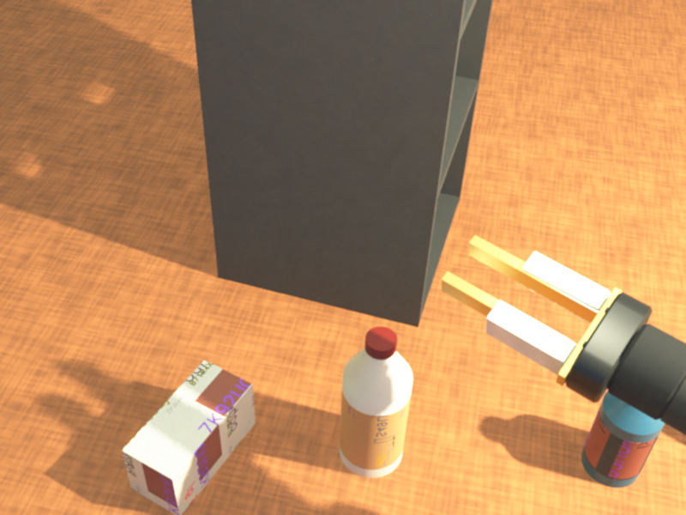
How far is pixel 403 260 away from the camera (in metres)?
0.983

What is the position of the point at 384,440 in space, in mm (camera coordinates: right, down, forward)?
(42, 183, 853)

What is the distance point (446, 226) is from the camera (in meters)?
1.169

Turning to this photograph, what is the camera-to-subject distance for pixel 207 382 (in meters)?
0.892

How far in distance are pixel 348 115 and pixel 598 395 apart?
0.392m

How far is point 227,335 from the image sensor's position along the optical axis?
40.65 inches

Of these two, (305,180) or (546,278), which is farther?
(305,180)

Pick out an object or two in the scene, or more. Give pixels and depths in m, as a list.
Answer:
- box (189, 437): 0.842 m
- bottle (375, 406): 0.811 m

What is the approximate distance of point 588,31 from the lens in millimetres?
1600

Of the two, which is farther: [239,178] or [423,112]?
[239,178]

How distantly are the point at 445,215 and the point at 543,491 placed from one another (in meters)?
0.426

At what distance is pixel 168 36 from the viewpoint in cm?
153.7

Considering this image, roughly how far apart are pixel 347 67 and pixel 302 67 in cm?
4.8

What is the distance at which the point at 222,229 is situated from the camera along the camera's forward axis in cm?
103.9

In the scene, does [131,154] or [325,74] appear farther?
[131,154]

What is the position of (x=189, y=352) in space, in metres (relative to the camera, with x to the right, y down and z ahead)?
(-0.182, 0.112, 1.011)

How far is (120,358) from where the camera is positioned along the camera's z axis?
100.1 centimetres

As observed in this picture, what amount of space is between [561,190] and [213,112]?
22.45 inches
